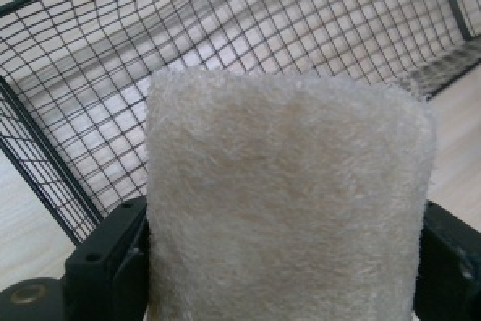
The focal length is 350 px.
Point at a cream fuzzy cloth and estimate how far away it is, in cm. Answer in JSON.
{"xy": [290, 156], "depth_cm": 6.3}
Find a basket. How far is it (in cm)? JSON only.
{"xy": [47, 64], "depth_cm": 22.6}
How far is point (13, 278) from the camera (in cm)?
22.9
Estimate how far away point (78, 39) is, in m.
0.230
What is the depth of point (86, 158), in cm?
23.7
